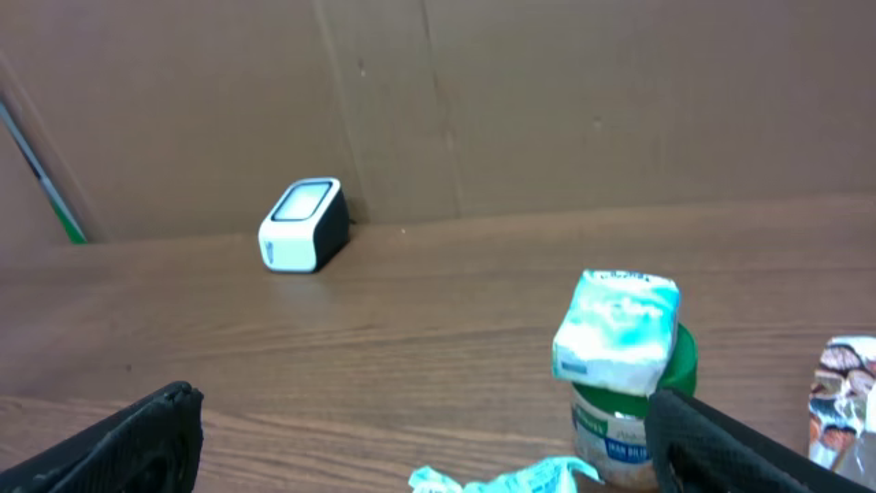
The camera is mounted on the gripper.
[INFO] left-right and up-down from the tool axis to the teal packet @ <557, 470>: Right 6 cm, down 11 cm.
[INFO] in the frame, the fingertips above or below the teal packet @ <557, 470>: Above.
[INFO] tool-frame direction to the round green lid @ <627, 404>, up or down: Down.
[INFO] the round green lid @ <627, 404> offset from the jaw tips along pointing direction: 9 cm.
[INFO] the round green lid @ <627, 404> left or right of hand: Right.
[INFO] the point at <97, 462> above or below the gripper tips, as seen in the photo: Below.
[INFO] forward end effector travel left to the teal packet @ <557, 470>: 8 cm.
